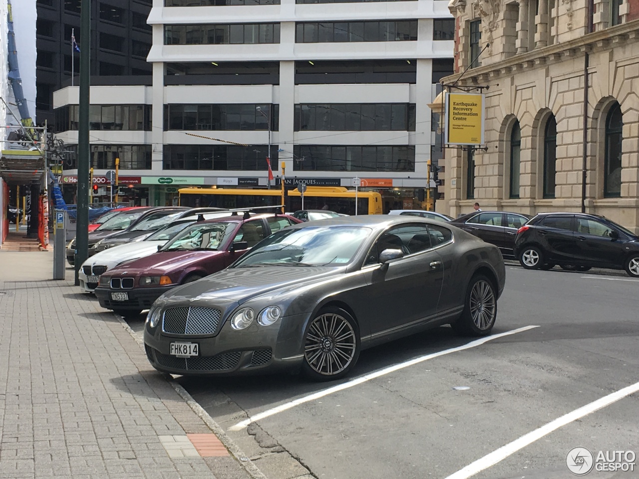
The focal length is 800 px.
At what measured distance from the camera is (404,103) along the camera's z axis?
2420 inches

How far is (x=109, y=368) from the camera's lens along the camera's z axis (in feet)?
25.8

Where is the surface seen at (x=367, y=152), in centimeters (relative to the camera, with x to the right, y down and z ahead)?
(372, -676, 6262)

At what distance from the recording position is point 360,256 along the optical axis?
309 inches

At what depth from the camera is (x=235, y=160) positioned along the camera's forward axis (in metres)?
64.6

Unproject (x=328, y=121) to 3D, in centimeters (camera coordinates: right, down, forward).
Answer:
(73, -926, 6322)

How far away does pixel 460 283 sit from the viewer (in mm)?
8891

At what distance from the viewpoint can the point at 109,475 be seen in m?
4.66

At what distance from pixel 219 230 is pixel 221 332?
232 inches

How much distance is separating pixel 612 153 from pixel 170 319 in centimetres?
2484

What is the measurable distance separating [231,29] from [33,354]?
5831 centimetres

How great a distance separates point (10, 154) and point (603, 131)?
66.6 feet

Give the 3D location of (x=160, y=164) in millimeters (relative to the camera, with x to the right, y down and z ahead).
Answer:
(-12941, -6115, 65312)

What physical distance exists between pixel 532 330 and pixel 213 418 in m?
4.74

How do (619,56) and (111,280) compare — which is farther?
(619,56)

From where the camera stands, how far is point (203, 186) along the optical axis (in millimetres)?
64750

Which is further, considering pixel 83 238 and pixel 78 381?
pixel 83 238

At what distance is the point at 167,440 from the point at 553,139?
29.1 m

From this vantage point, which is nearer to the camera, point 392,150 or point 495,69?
point 495,69

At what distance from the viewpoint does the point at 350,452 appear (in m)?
5.30

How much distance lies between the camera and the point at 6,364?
7809 mm

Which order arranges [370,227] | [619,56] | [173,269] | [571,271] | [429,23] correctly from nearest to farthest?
1. [370,227]
2. [173,269]
3. [571,271]
4. [619,56]
5. [429,23]

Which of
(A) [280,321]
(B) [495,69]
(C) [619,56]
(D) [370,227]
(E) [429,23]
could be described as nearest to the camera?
(A) [280,321]
